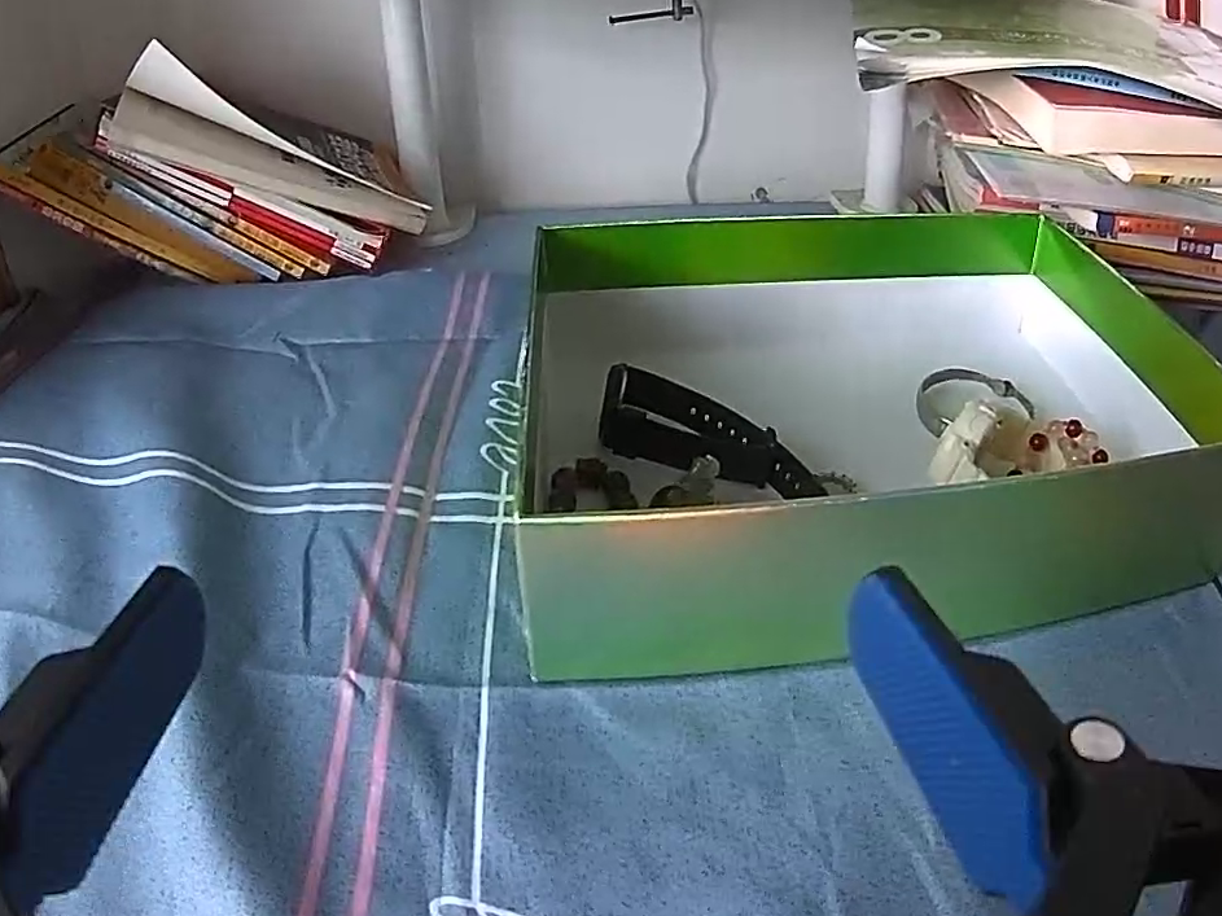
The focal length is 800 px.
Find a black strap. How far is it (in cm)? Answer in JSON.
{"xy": [696, 425], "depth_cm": 33.8}
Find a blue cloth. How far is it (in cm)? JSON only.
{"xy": [211, 559], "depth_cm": 29.2}
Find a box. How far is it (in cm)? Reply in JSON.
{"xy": [762, 586], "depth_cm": 21.0}
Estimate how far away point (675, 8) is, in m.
0.516
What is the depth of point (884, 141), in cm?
52.3
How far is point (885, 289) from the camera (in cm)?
37.7
